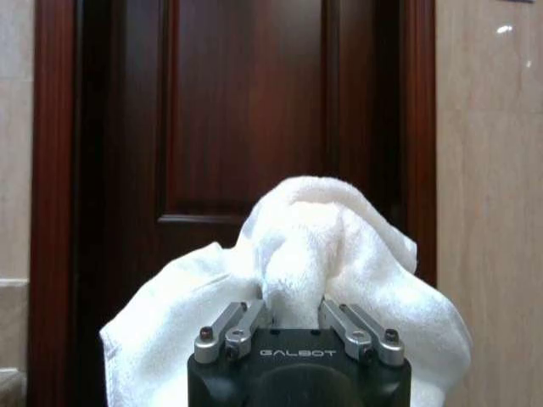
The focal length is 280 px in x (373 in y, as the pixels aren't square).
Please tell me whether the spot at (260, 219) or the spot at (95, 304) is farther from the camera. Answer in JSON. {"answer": "spot at (95, 304)"}
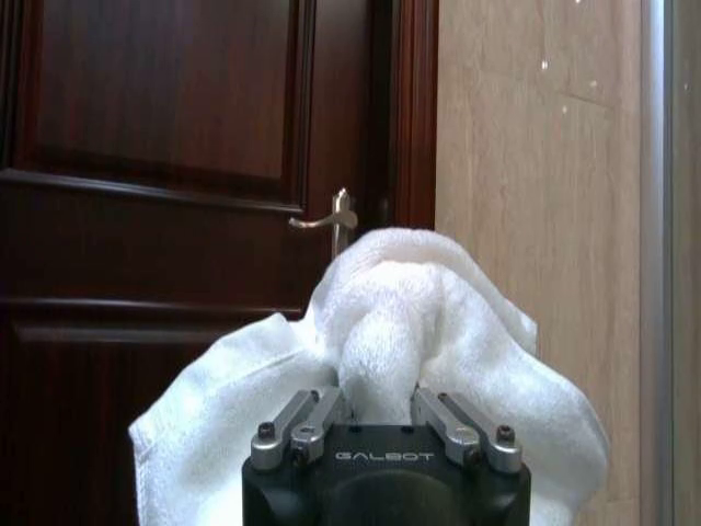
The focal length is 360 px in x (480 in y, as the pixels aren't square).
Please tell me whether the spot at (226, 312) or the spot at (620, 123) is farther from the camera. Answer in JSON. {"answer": "spot at (620, 123)"}
